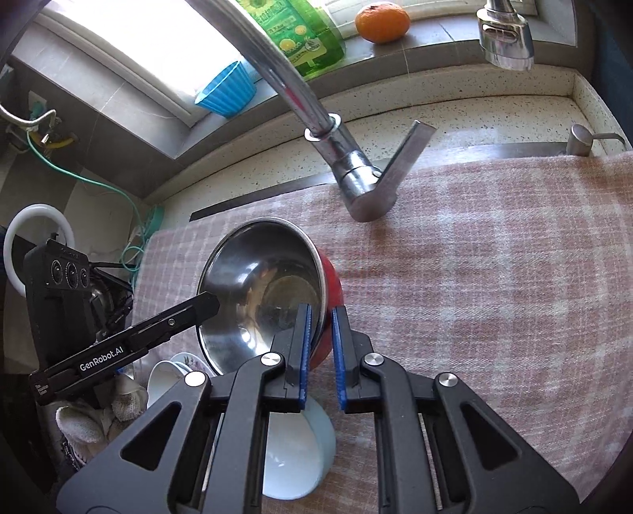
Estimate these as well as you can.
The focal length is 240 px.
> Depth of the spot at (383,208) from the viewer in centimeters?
20.2 cm.
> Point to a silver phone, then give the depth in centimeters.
Not visible.
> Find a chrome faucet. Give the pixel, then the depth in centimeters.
(285,79), 14.2 cm
